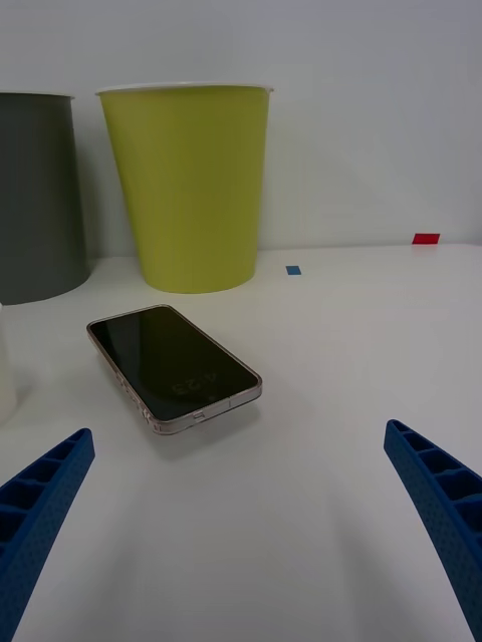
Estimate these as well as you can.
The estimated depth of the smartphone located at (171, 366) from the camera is 28.1 centimeters.
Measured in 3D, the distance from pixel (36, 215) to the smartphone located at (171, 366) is 29.8 centimeters.
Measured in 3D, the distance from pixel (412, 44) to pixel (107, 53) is 40.7 centimeters.
